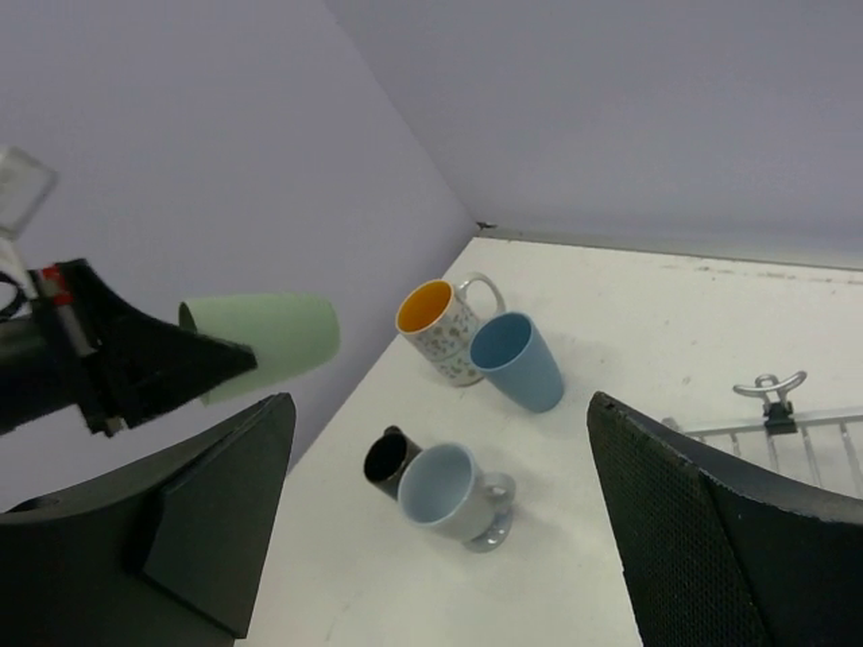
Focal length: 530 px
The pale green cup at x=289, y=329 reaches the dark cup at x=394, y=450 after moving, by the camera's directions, 2.2 inches to the right, 5.3 inches down and 8.5 inches forward.
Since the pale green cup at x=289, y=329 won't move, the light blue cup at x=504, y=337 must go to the left in the image to meet it.
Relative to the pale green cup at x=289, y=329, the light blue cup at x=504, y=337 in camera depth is farther.
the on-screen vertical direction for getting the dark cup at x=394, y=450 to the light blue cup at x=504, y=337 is up
